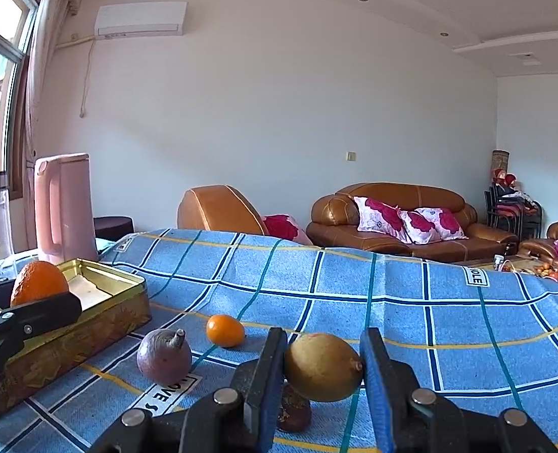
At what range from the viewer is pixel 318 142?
2833 millimetres

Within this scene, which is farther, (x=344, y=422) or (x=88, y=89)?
(x=88, y=89)

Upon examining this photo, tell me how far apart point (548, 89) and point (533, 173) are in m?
1.27

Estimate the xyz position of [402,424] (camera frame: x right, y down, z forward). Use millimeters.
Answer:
(29, 48, 59)

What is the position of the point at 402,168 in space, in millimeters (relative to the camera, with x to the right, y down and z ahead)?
(1320, -651, 3158)

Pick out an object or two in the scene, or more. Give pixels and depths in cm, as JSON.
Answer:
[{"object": "small mandarin", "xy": [224, 330], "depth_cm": 30.4}, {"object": "dark red fruit", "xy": [295, 409], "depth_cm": 19.3}, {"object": "pink kettle", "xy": [61, 206], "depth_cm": 46.5}, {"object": "yellow-green oval fruit", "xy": [324, 376], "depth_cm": 9.4}, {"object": "purple fruit", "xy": [165, 356], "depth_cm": 23.0}]

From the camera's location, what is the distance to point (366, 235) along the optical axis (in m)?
2.30

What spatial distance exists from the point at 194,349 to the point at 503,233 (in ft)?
11.51

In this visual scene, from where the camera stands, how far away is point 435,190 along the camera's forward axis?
3.07 meters

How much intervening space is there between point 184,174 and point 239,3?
1.68 meters

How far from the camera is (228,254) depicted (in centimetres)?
49.6

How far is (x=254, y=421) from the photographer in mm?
66

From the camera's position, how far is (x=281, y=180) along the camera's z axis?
9.159 feet

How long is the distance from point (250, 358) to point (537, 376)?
0.965ft

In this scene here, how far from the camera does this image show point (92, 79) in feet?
6.81

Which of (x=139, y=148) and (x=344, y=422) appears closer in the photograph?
(x=344, y=422)

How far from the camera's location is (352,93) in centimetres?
285.1
